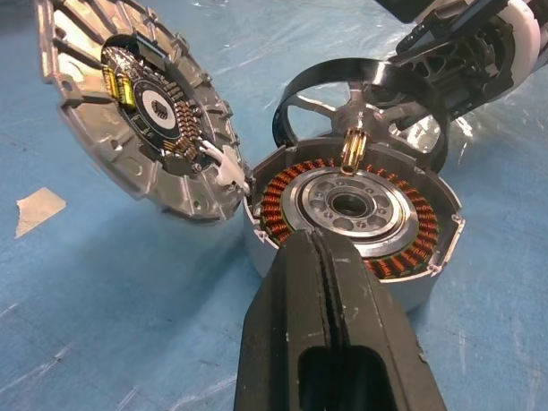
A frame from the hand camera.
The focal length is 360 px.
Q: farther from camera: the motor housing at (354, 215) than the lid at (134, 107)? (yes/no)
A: Yes.
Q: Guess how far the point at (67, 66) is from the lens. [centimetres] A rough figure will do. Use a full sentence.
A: The point at (67, 66) has a depth from the camera of 9 cm.
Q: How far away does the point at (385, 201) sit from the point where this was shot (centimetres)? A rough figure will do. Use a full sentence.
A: The estimated depth of the point at (385, 201) from the camera is 15 cm.
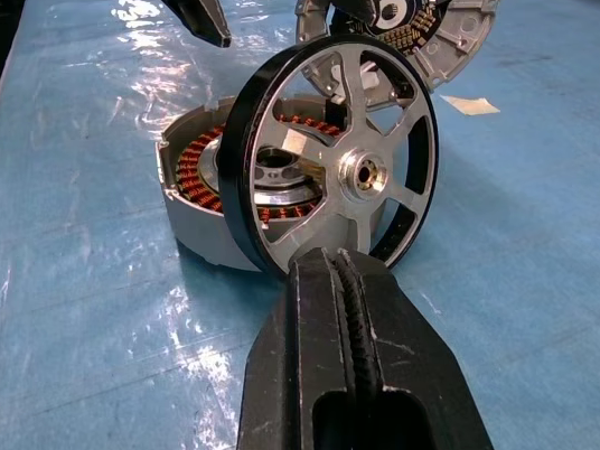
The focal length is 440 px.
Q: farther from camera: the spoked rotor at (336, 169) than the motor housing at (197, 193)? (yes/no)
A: No.
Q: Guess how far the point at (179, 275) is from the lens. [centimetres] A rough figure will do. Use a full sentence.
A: The point at (179, 275) has a depth from the camera of 16 cm.
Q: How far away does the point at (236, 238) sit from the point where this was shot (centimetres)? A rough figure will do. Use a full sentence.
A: The estimated depth of the point at (236, 238) from the camera is 12 cm.
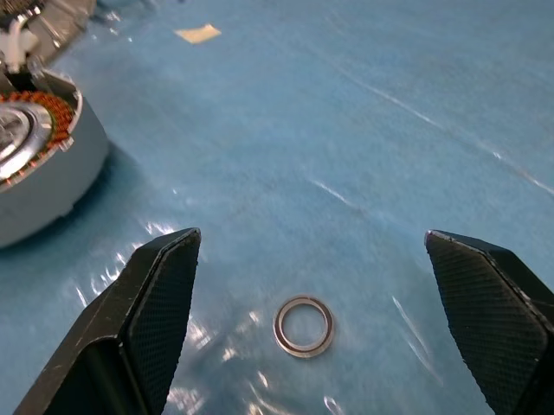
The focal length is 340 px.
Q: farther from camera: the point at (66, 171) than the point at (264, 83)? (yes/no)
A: No.
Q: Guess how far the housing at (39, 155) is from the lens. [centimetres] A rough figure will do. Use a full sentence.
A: The housing at (39, 155) has a depth from the camera of 14 cm.
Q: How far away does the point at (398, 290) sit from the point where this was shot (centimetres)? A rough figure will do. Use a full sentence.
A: The estimated depth of the point at (398, 290) from the camera is 12 cm.
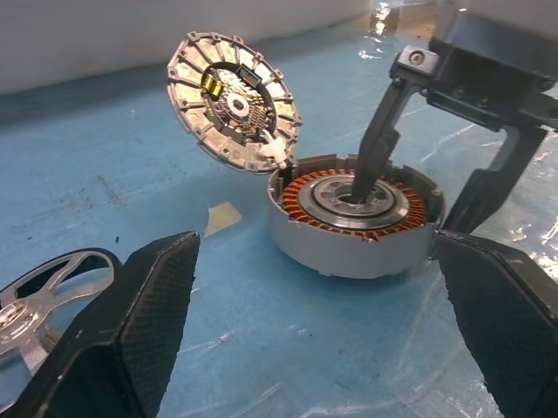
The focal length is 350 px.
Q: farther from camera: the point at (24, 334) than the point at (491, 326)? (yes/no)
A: Yes.
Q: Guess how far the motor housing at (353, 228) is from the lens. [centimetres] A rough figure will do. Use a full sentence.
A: The motor housing at (353, 228) has a depth from the camera of 17 cm.
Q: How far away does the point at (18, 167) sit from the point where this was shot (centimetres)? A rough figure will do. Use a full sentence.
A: The estimated depth of the point at (18, 167) from the camera is 31 cm.
